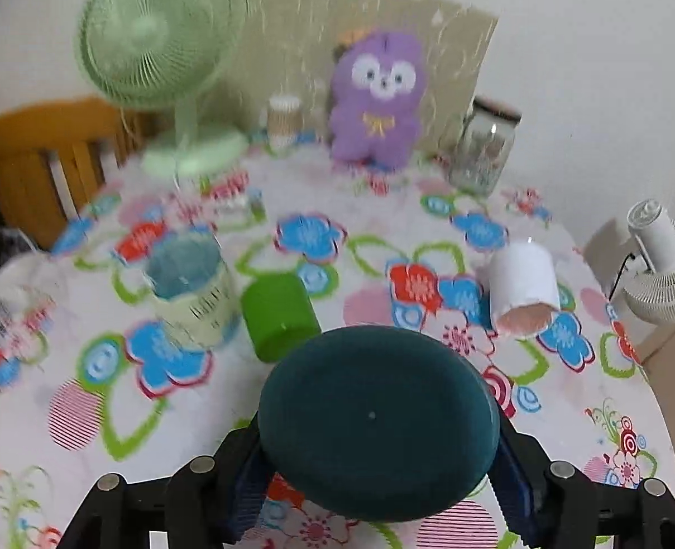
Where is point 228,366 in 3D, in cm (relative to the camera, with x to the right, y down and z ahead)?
(-8.4, 6.8, 24.6)

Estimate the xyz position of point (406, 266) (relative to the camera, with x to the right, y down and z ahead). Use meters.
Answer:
(0.070, -0.009, 0.349)

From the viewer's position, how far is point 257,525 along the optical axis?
0.17 m

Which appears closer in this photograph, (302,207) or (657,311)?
(302,207)

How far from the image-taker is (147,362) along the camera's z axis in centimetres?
23.8

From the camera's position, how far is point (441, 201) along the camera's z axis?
45.8 cm

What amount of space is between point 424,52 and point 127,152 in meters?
0.55

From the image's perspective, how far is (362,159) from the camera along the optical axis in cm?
50.1

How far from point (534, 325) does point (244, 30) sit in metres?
0.59

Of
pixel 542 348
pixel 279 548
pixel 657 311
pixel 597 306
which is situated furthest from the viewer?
pixel 657 311

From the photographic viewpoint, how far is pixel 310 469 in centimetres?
7.5

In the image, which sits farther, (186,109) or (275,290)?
(186,109)

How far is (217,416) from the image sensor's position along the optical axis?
217 millimetres

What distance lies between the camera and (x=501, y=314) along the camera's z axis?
0.27 m

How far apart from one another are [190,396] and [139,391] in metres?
0.04

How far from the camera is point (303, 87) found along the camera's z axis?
1.709 ft

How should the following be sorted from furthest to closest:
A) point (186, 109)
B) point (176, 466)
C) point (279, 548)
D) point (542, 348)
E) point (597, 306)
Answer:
1. point (186, 109)
2. point (597, 306)
3. point (542, 348)
4. point (176, 466)
5. point (279, 548)

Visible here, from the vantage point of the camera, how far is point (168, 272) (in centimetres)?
21.6

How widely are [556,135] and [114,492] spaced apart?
2.509ft

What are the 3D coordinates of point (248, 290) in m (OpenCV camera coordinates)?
(-0.065, 0.010, 0.244)

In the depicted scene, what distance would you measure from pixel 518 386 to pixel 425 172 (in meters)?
0.38

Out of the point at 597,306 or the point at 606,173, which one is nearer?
the point at 597,306

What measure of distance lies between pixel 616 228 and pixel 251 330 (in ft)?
3.02
